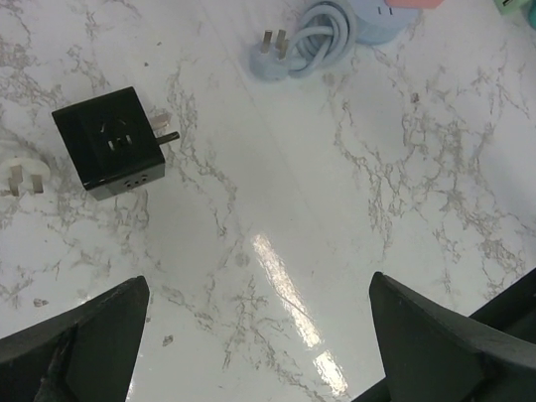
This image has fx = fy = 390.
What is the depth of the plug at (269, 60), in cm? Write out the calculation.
True size: about 4.1 cm
Endpoints: (269, 30), (269, 80)
Size in the image = 80 - 30 = 50 px
Distance from the camera = focal length * true size / size in the image = 390 * 4.1 / 50 = 32.0 cm
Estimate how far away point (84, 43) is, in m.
0.323
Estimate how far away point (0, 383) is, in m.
0.067
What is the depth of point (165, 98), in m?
0.338
